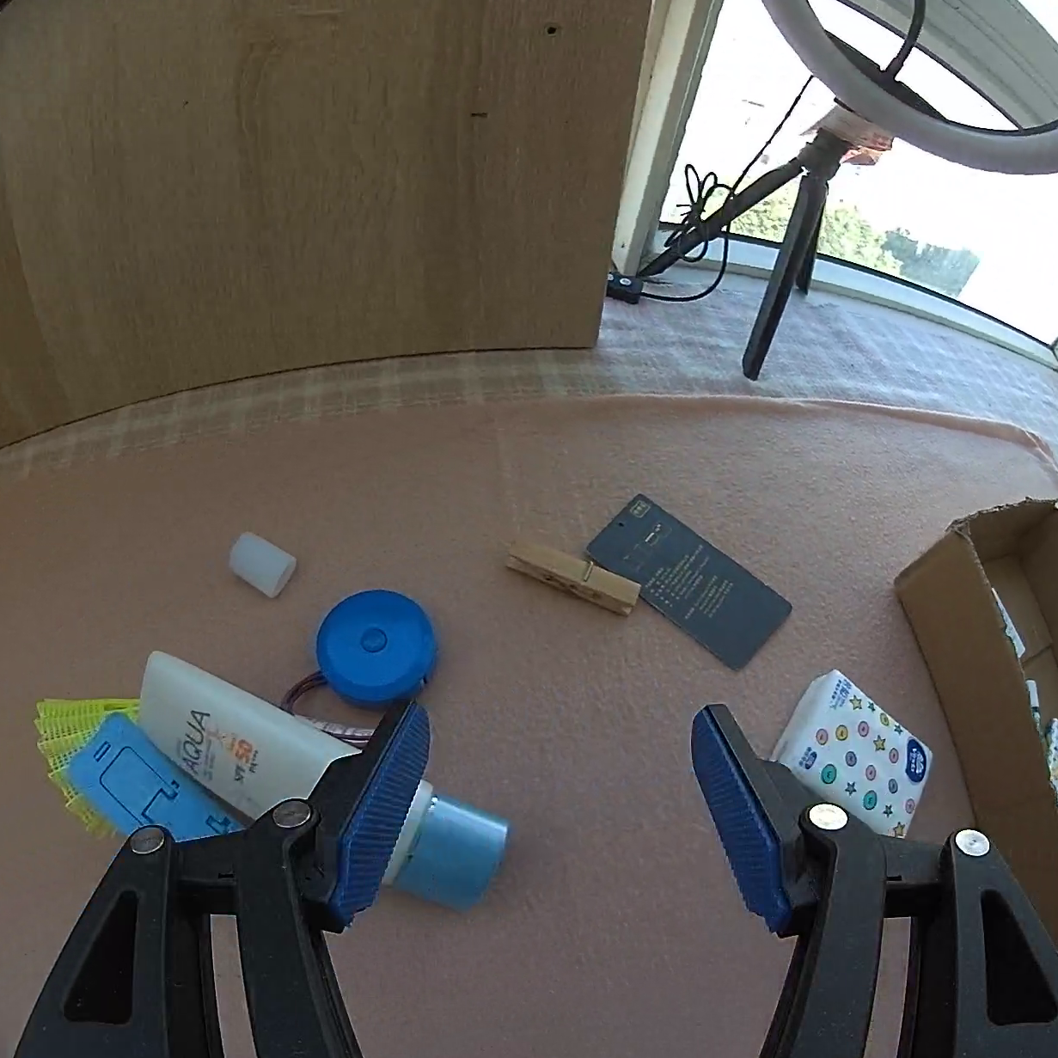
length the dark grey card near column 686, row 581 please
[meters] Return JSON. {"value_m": 0.094}
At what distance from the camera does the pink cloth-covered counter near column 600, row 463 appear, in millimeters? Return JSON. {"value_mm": 271}
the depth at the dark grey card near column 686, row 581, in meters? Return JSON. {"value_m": 0.243}
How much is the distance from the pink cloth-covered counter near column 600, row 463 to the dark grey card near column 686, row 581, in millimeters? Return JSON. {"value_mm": 77}
